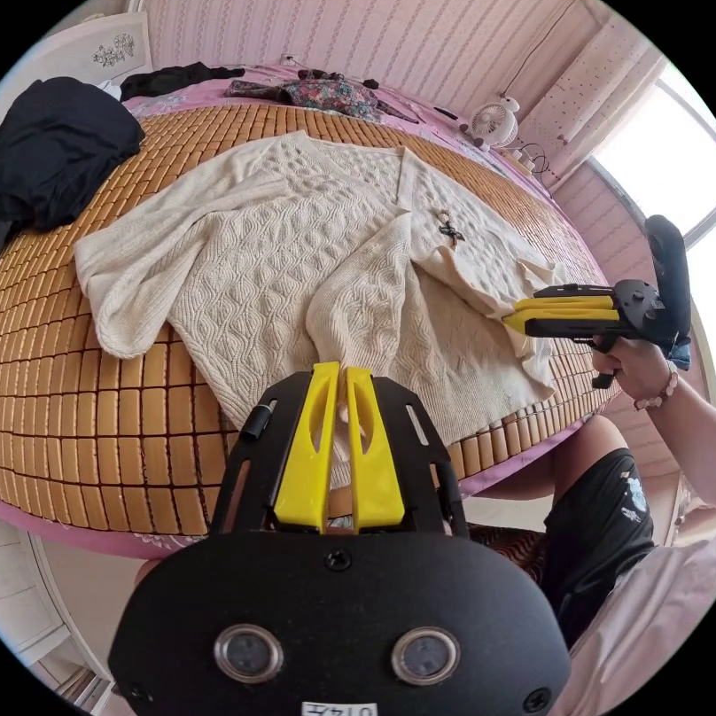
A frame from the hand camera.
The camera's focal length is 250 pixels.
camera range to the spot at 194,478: 15.3cm
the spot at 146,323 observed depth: 16.2cm
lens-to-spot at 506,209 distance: 55.3cm
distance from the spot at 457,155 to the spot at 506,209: 27.4cm
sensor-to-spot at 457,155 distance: 62.3cm
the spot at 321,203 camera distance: 27.1cm
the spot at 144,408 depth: 15.6cm
